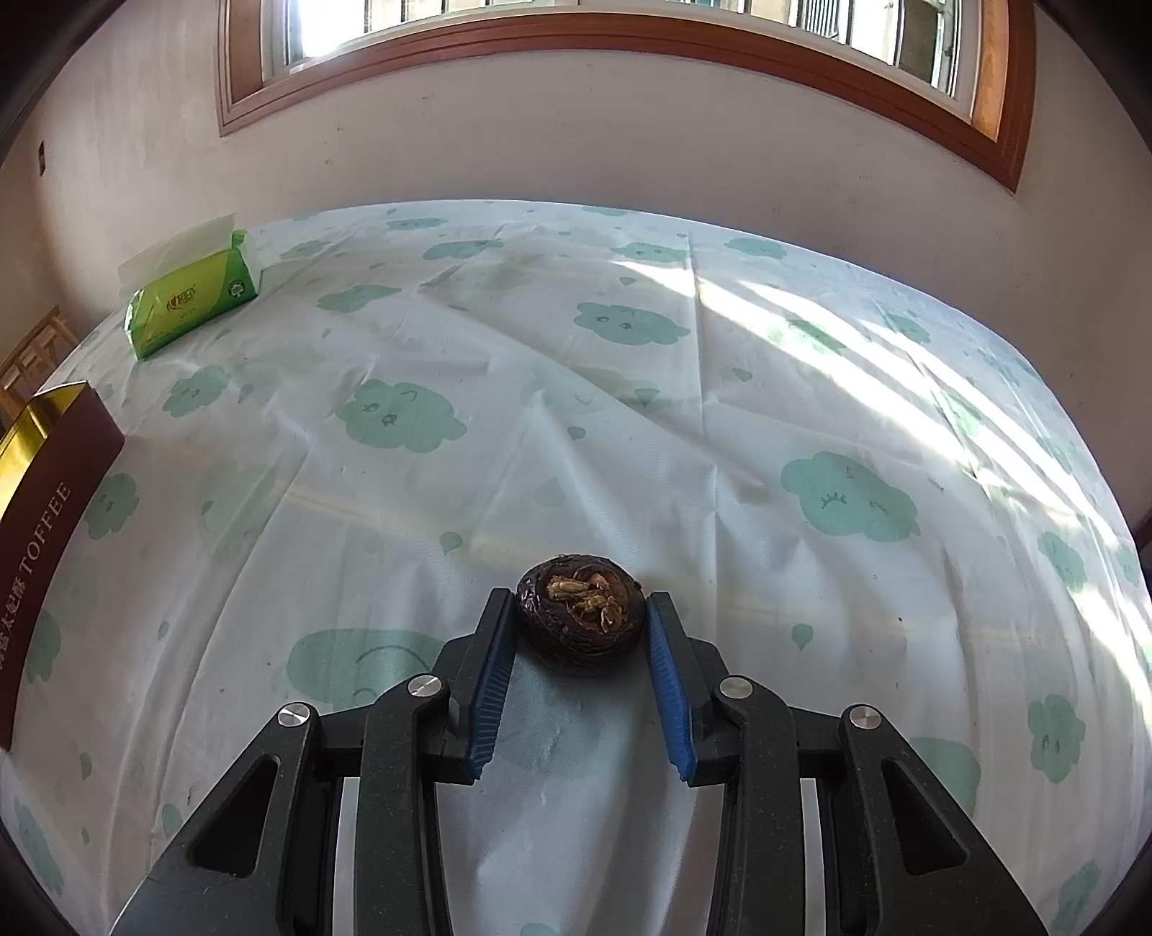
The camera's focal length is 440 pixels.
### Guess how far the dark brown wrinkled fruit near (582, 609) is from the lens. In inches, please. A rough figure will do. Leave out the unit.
4

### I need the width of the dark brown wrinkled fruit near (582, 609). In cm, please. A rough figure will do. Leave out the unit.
3

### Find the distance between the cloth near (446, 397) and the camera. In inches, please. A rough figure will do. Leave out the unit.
7

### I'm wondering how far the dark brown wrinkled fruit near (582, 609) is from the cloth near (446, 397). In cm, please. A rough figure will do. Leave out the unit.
12

